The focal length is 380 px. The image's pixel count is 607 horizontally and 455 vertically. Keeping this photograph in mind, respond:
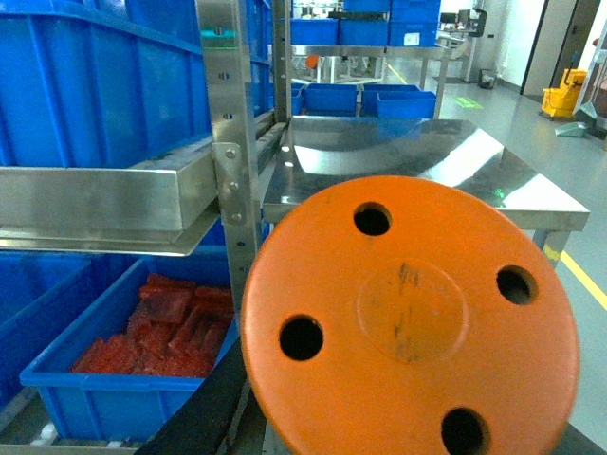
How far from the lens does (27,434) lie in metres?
0.74

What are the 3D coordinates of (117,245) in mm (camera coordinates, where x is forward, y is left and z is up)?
(442, 225, -10)

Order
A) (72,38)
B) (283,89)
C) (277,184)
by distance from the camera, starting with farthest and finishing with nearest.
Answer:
(283,89)
(277,184)
(72,38)

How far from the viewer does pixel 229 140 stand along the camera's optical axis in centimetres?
51.1

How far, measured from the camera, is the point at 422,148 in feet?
2.99

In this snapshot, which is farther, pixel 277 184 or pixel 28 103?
pixel 277 184

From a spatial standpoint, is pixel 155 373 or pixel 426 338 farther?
pixel 155 373

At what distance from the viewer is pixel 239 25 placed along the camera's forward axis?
44.2 cm

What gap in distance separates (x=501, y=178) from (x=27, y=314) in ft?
3.43

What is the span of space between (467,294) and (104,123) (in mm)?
447

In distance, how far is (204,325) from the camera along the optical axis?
0.95 meters

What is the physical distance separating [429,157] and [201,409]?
2.817ft

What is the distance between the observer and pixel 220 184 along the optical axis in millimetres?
540

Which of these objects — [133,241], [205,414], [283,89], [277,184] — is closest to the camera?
[205,414]

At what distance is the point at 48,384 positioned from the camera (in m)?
0.66

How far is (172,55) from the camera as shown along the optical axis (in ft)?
1.93

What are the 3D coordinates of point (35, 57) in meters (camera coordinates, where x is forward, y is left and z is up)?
(0.366, 0.264, 0.173)

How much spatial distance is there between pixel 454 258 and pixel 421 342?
0.067ft

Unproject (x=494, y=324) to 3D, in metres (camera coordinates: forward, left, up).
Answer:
(0.077, -0.037, -0.018)

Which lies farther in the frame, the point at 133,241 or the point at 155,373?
the point at 155,373

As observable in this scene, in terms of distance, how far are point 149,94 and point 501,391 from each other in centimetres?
56.4

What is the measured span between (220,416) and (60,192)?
43.2 centimetres

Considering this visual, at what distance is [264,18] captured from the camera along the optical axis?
1.01 meters
